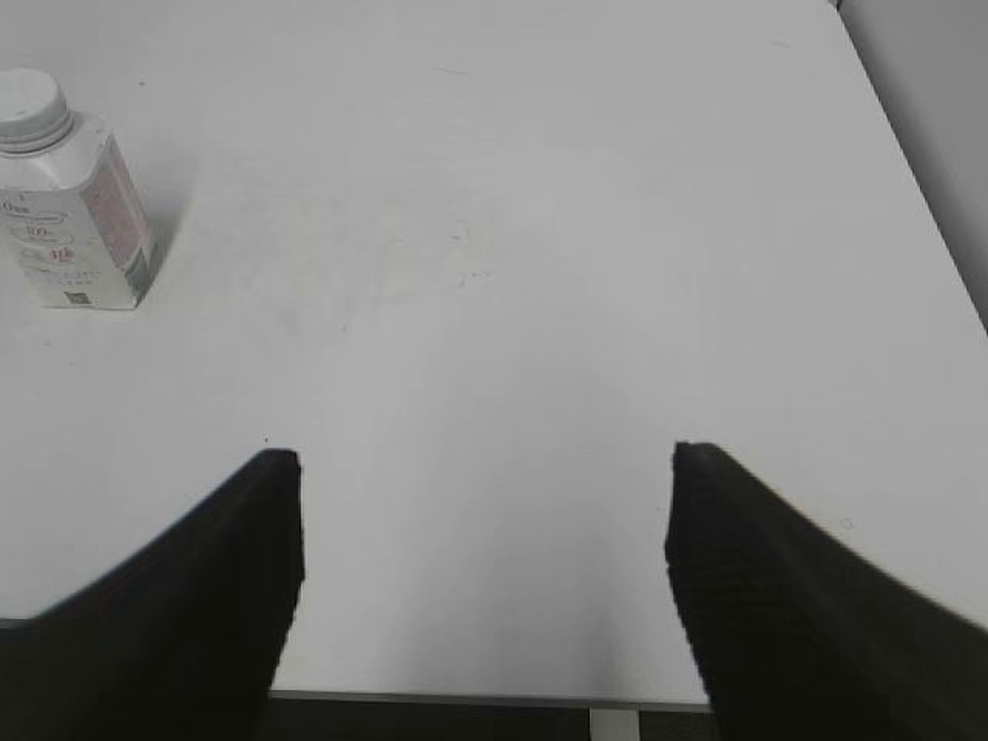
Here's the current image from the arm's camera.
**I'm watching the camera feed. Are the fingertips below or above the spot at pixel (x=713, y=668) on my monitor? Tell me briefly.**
In the picture, the fingertips are above the spot at pixel (x=713, y=668).

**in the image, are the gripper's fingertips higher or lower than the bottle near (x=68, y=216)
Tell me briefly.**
The gripper's fingertips are lower in the image.

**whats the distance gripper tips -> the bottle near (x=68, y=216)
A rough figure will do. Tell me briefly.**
Around 34 cm to the bottle near (x=68, y=216).

